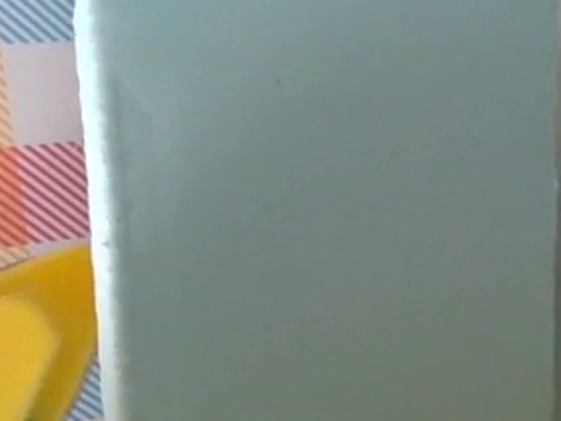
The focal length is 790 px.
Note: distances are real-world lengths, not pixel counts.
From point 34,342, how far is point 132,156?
0.128 metres

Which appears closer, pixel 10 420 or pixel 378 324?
pixel 378 324

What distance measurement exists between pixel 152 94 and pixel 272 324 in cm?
2.2

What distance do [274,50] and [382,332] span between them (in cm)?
2.6

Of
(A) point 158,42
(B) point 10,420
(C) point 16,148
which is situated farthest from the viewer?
(C) point 16,148

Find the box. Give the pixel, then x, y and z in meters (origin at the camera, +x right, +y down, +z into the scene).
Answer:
(318, 236), at (0.003, 0.002, 0.068)

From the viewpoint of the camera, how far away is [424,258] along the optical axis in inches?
2.76

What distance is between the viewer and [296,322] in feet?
0.225

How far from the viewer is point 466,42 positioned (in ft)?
0.227

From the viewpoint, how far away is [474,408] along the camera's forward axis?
0.072m

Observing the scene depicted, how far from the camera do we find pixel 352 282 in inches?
2.72

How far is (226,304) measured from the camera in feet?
0.222

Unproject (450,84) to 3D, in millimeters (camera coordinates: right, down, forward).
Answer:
(15, -11, 69)

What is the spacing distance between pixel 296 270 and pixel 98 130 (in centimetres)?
2.0

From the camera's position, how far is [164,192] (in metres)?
0.066

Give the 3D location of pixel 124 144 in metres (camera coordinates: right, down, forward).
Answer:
(-0.013, -0.005, 0.065)

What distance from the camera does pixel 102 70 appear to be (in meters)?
0.065
